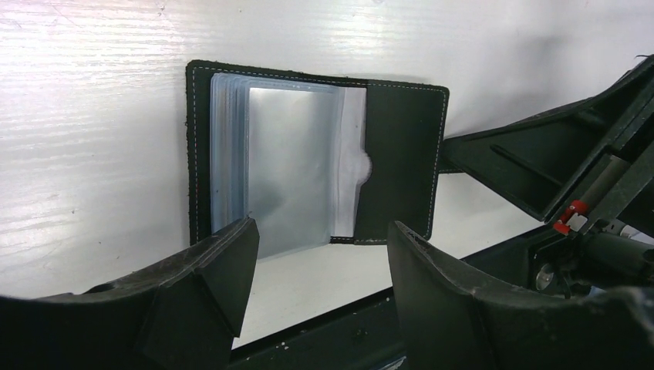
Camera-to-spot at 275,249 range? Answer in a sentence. The distance between the camera and the spot at 275,249 comes out to 205 millimetres.
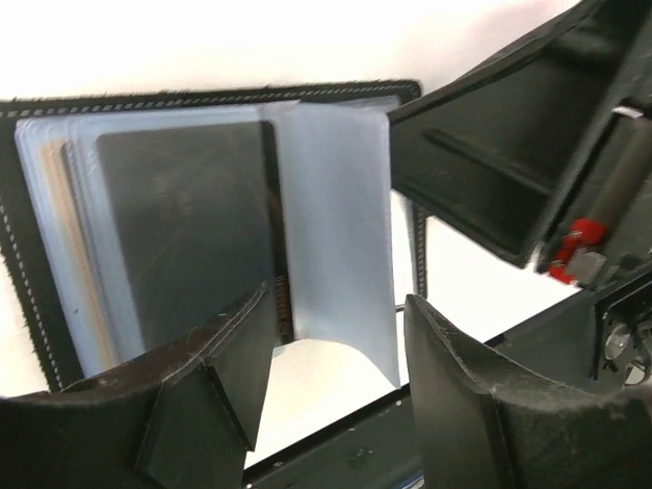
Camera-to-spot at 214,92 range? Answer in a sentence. The distance between the camera and the spot at 214,92 comes out to 155 millimetres.
